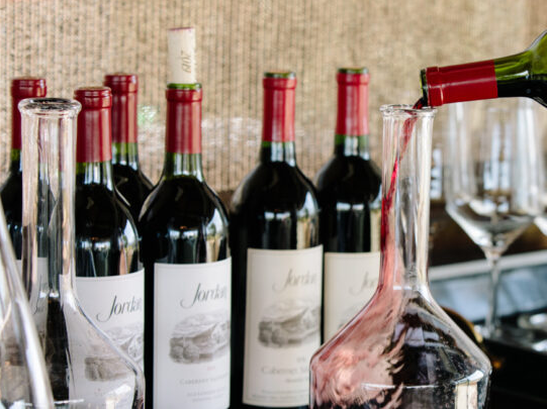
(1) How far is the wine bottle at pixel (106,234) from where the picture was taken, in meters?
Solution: 1.218 meters.
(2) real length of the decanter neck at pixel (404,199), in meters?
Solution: 0.137 meters.
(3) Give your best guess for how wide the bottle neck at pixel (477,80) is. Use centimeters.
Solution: 3.0 centimeters.
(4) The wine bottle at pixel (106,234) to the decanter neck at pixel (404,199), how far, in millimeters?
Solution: 243 millimeters.
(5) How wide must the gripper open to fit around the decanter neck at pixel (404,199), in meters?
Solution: 0.034 meters.
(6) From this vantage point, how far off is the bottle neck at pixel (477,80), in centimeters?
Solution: 123.6 centimeters.
